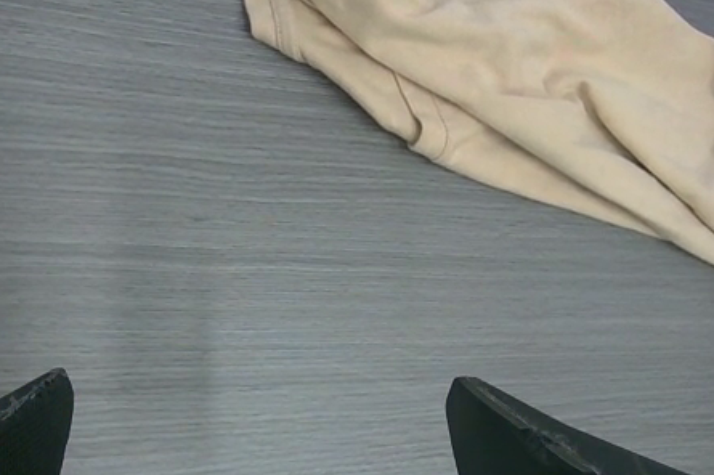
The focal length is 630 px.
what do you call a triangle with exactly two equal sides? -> an isosceles triangle
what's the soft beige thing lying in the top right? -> a folded-up piece of clothing, like a t-shirt
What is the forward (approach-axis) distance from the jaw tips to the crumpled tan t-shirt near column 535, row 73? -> 25.8 cm
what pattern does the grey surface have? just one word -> woodgrain
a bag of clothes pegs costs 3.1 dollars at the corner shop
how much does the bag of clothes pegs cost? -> the bag of clothes pegs costs 3.1 dollars.
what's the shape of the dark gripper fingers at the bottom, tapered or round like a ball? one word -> tapered
